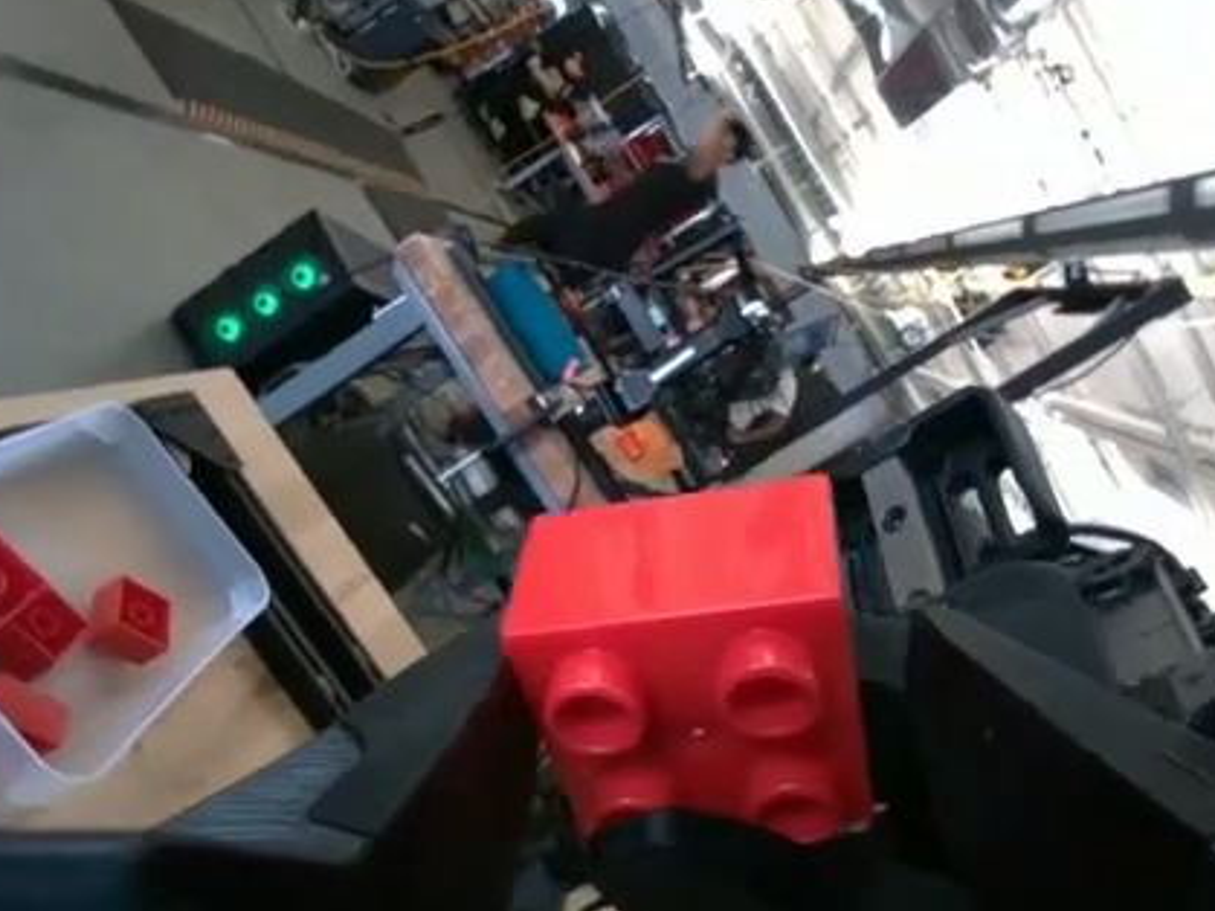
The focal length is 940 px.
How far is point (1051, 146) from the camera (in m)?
4.076
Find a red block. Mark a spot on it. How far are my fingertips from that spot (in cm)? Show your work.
Where the fingertips would meet: at (746, 655), depth ≈ 11.0 cm
Red block: at (674, 616), depth ≈ 9.1 cm
Ahead = object depth - fingertip depth = 9.1 - 11.0 = -1.9 cm
Right of the fingertips ≈ -0.9 cm
Down from the fingertips ≈ -0.7 cm
Distance = sqrt(ahead^2 + right^2 + down^2) = sqrt((-1.9)^2 + (-0.9)^2 + (-0.7)^2) = 2.2 cm
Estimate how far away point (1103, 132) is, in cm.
368.6
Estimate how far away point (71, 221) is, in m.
2.298
